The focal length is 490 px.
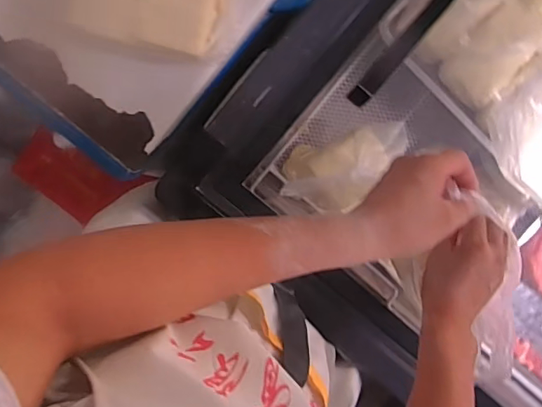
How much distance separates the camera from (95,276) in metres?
0.34

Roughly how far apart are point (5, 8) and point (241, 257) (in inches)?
17.85

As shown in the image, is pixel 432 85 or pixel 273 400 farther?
pixel 432 85

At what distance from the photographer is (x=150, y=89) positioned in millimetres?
590

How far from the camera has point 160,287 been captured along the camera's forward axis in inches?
14.33

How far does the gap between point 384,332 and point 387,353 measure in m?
0.03

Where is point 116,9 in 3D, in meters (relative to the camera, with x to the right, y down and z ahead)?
(-0.172, -0.217, 0.548)

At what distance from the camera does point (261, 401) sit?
35.5 centimetres

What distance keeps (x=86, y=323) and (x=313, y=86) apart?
0.45 metres

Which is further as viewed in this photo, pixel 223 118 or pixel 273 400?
pixel 223 118

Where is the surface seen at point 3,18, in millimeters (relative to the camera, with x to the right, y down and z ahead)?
(-320, -222, 592)

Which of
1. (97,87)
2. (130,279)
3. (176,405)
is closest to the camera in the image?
(176,405)

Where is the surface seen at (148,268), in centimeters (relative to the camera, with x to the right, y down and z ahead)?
(-8.8, 4.6, 35.8)

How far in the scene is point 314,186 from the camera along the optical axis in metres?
0.62

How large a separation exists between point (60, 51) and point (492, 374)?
24.37 inches

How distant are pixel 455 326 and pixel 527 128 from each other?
0.984 ft

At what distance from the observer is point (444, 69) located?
31.48 inches

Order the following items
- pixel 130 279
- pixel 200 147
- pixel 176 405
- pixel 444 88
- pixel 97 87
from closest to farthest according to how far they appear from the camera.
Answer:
pixel 176 405 → pixel 130 279 → pixel 97 87 → pixel 200 147 → pixel 444 88

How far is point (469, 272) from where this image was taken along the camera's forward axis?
0.55 metres

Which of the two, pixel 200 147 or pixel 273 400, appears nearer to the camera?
pixel 273 400

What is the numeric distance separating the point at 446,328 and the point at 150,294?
34.0 centimetres

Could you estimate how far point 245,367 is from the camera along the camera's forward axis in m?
0.37

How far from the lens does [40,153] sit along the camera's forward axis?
1.37 meters
